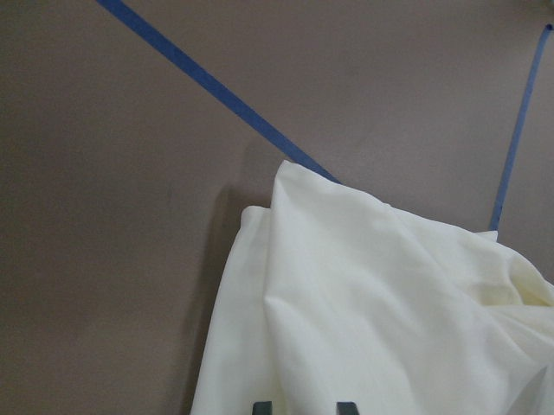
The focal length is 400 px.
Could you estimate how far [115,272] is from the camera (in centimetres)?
19.5

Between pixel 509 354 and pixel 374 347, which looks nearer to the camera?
pixel 374 347

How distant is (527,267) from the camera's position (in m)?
0.291

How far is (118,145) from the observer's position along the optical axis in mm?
206

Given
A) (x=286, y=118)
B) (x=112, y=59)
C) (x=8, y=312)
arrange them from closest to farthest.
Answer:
1. (x=8, y=312)
2. (x=112, y=59)
3. (x=286, y=118)

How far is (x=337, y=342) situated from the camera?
0.685 feet

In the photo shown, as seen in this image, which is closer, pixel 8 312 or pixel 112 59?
pixel 8 312

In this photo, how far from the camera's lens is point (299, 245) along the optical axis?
0.214 metres

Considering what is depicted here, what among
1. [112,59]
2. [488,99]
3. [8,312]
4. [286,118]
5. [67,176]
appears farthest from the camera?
[488,99]

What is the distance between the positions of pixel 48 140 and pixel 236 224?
10.3 centimetres

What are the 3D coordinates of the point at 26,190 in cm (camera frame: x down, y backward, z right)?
(-0.9, -18.4, -11.5)

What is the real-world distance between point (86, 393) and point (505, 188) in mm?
355

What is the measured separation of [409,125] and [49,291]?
0.871 ft

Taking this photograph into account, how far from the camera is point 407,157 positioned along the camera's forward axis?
1.003 ft

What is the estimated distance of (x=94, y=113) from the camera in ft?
0.669

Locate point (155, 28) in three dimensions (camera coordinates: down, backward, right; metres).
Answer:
(-0.103, -0.228, -0.069)

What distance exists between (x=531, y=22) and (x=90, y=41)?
455 mm

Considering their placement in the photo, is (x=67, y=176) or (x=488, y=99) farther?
(x=488, y=99)

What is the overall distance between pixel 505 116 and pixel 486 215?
10.9cm

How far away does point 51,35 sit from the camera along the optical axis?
20.1 centimetres

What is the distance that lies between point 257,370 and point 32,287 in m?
0.110

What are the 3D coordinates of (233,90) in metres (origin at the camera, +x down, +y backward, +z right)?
(-0.073, -0.245, -0.027)

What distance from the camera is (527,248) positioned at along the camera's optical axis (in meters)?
0.359
